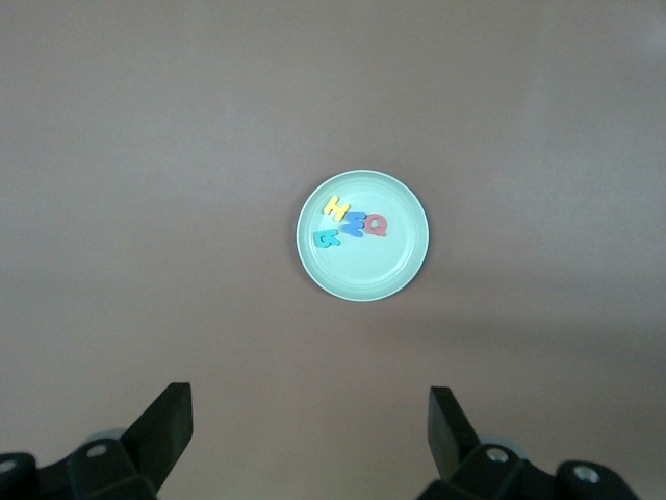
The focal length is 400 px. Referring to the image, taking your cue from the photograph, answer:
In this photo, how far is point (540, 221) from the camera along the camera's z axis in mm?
628

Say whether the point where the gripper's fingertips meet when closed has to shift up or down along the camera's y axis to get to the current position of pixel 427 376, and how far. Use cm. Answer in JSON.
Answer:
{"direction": "down", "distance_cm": 13.8}

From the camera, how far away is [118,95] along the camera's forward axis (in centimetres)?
62.3

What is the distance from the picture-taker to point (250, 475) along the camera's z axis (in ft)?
2.261

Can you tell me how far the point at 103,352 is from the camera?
2.202ft

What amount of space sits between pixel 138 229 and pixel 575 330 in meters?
0.724

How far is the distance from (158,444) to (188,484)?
0.695 m

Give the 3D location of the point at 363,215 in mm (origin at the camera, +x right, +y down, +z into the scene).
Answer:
(43, -61, 628)

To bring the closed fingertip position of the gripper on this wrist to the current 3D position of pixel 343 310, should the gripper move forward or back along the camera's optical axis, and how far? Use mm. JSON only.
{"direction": "forward", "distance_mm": 488}

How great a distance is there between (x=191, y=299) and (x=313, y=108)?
36.1 centimetres

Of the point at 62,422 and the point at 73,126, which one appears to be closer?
the point at 73,126

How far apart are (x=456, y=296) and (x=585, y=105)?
0.349m

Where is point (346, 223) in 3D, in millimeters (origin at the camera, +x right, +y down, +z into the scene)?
(15, -48, 630)

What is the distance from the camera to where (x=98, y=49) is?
617 mm

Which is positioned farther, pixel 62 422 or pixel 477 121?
pixel 62 422

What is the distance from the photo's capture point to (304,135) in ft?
2.045

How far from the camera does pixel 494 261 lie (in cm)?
63.7

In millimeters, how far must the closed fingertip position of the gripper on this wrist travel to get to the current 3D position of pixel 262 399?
552

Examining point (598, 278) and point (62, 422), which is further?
point (62, 422)

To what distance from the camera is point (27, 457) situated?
0.100 meters

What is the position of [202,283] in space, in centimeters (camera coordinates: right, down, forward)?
(-21.7, 4.8, 65.4)

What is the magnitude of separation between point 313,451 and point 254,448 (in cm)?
10.1

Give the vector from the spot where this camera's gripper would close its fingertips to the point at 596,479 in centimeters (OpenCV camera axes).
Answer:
(7.1, -1.0, -7.1)

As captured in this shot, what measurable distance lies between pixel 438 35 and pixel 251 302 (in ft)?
1.650

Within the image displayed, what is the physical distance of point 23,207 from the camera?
2.124ft
